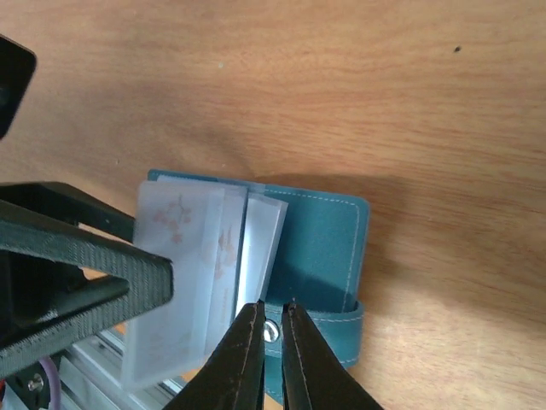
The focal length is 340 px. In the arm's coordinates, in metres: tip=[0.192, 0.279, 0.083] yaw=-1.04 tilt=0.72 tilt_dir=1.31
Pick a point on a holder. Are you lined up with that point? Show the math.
Holder: pixel (324, 248)
Spot straight below the gripper: (336, 289)
Offset right in the image ≈ -0.006 m
Offset up in the image ≈ 0.016 m
Image right, in the arm's axes = (cos(yaw), sin(yaw)) = (cos(-1.04), sin(-1.04)) = (0.506, -0.862)
Image up, in the arm's axes = (-sin(yaw), cos(yaw)) = (0.862, 0.506)
Move = offset right × image right + offset up × image up = -0.006 × (0.506, -0.862) + 0.016 × (0.862, 0.506) = (0.011, 0.013) m
Goal = tip + move = (0.192, 0.279) + (0.011, 0.013) = (0.203, 0.292) m
Distance to move = √(0.011² + 0.013²) = 0.017 m
Lined up (within 0.02 m)? 0.017 < 0.02, so yes
